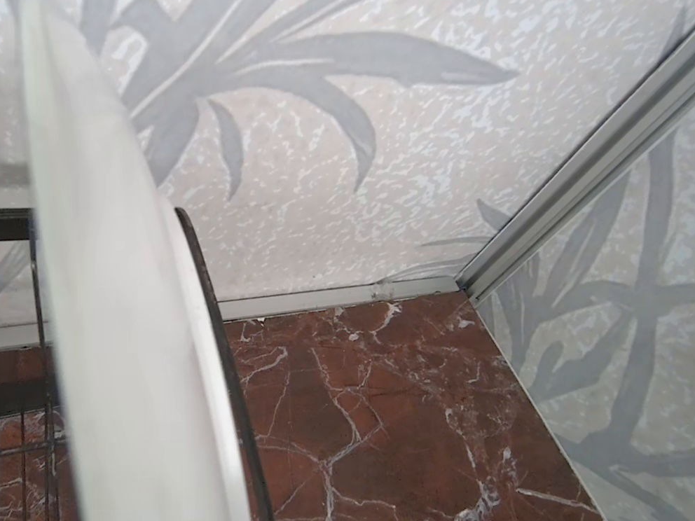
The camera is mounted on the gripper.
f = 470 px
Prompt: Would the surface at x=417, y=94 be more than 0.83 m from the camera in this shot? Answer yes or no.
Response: No.

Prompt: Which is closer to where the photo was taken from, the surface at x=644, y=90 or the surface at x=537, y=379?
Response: surface at x=644, y=90

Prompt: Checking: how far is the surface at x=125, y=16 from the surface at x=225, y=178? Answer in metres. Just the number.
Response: 0.148

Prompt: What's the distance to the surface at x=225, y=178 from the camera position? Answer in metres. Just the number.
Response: 0.382

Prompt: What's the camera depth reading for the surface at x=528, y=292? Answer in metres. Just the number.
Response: 0.652

